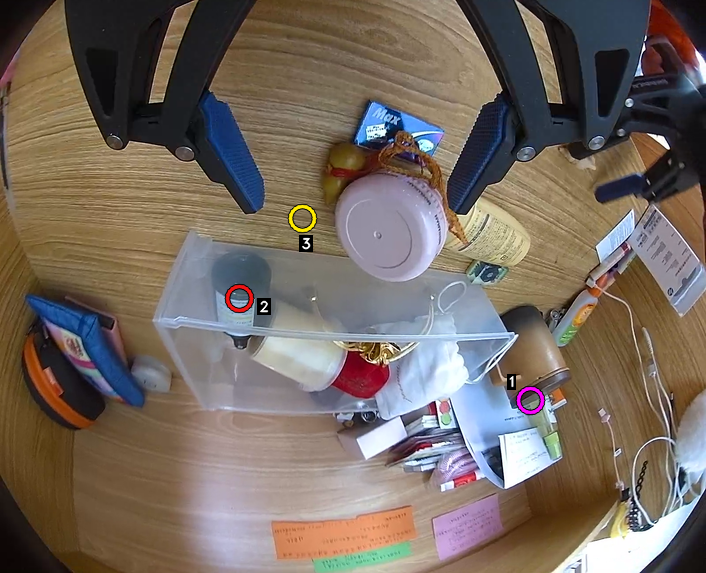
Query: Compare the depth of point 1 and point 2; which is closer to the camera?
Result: Point 1 and point 2 differ in depth, and the closer of them is point 2.
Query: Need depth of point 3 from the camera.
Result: Point 3 is at a depth of 0.178 metres.
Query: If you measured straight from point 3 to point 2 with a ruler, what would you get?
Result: The distance separating point 3 and point 2 is roughly 0.068 metres.
